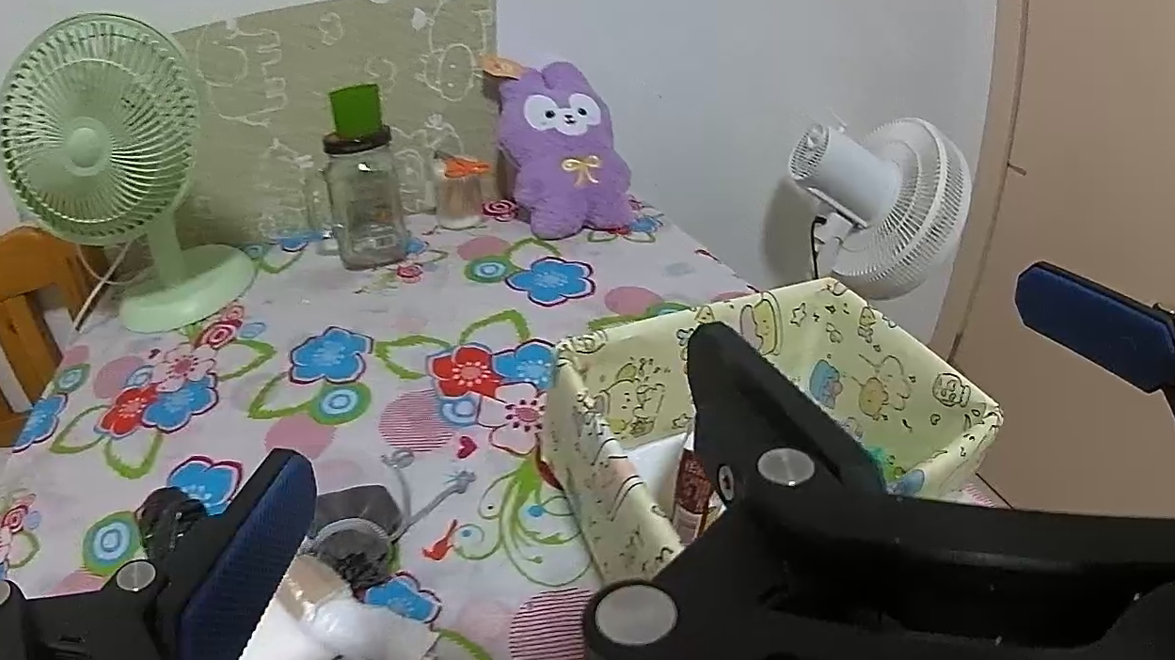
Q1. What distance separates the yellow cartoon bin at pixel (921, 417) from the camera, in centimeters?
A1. 27.1 centimeters

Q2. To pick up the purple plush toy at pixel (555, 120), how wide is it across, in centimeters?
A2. 11.7 centimeters

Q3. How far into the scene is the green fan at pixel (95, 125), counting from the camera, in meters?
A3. 0.358 meters

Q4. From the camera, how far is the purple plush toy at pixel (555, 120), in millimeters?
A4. 636 millimeters

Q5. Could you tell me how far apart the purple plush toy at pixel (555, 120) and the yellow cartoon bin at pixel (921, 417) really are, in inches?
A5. 19.4 inches

